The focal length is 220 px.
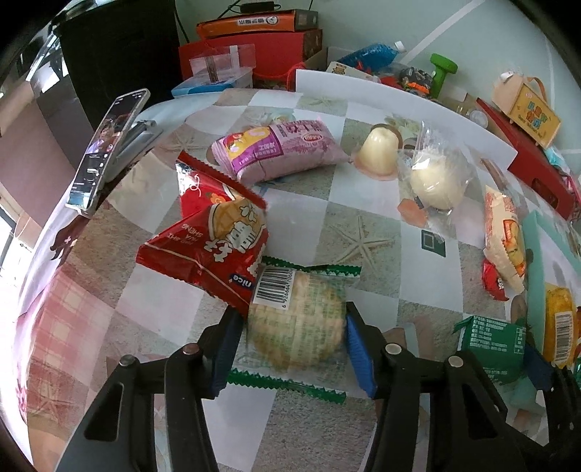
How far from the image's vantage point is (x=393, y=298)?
132 mm

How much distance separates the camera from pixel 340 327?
103 millimetres

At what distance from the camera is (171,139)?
187 mm

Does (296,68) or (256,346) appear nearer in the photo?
(256,346)

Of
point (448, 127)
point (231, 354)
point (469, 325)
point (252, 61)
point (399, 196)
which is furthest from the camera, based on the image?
point (252, 61)

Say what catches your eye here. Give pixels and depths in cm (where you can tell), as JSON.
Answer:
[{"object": "stand", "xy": [126, 149], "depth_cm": 20.9}, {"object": "clear green-edged wrapper", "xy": [296, 320]}, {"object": "red snack bag", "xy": [214, 240], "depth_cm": 9.9}, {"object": "jelly cup", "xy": [380, 151], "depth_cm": 16.6}]

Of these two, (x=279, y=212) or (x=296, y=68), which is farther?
(x=296, y=68)

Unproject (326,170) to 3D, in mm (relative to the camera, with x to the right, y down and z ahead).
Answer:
(32, -70, 187)

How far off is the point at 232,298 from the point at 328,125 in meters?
0.21

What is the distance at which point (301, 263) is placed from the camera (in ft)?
0.47

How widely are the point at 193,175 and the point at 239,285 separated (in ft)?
0.21

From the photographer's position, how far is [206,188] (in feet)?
0.35

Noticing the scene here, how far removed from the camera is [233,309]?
10.6cm

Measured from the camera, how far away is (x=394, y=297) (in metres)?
0.13

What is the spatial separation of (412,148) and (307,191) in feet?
0.47

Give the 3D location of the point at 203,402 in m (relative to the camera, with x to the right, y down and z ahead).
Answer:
(-0.050, 0.089, 0.100)

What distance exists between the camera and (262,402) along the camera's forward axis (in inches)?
4.05

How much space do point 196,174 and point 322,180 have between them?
0.11 metres
